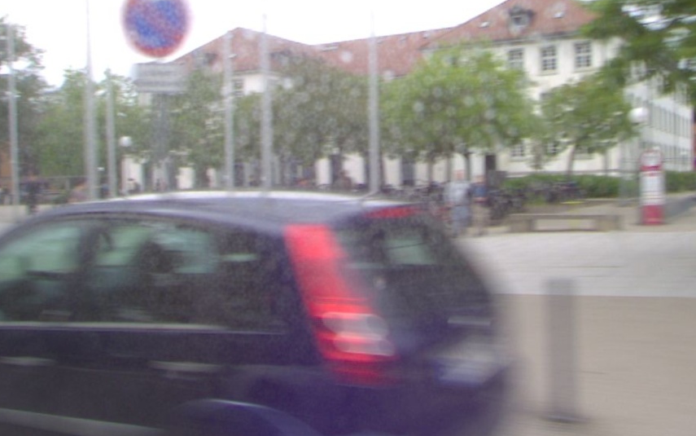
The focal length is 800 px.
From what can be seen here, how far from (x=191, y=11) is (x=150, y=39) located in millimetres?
380

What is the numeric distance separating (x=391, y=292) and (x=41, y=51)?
76.8 meters

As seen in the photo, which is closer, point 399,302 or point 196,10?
point 399,302

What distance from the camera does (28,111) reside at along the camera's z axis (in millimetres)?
69354

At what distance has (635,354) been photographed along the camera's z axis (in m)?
6.68

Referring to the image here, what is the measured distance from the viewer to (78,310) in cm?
337

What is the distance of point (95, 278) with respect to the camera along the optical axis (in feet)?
11.3

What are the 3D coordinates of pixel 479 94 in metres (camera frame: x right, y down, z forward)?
(4.45, -4.02, 26.96)

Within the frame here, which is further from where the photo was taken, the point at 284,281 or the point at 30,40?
the point at 30,40

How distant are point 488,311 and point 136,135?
110ft

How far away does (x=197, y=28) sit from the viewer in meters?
6.17

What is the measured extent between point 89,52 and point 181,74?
8970 millimetres

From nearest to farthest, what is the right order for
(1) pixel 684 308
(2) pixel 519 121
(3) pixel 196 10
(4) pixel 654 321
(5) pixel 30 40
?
(3) pixel 196 10, (4) pixel 654 321, (1) pixel 684 308, (2) pixel 519 121, (5) pixel 30 40

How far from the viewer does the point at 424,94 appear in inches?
986

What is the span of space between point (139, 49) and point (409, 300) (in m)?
3.96

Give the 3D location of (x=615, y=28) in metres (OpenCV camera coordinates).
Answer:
(4.78, -3.24, 14.15)

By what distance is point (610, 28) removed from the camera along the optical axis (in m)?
14.2

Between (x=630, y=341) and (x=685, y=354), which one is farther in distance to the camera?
(x=630, y=341)

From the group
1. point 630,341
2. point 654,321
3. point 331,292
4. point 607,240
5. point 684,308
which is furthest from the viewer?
point 607,240

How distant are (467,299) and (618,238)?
1786 cm

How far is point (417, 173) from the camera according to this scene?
52469mm

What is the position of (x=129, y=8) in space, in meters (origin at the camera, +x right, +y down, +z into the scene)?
(-1.68, -1.55, 6.16)

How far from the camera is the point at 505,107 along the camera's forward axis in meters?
27.6
